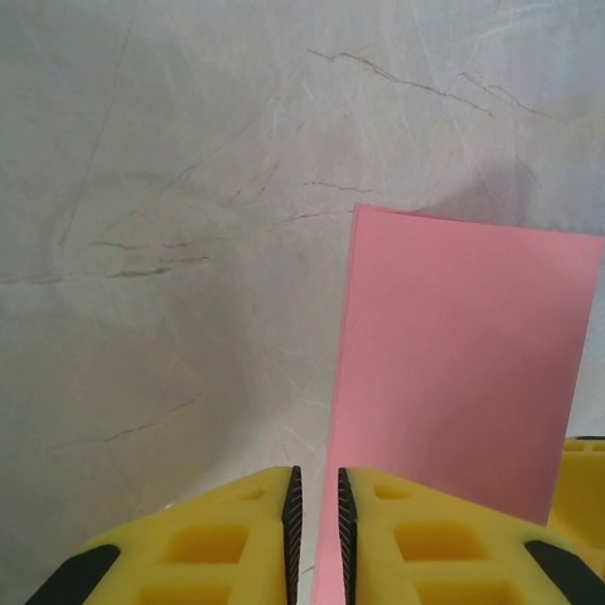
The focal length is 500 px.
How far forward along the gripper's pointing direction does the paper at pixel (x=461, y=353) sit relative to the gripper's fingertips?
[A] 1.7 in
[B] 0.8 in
[A]
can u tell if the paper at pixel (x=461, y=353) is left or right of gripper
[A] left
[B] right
[B]
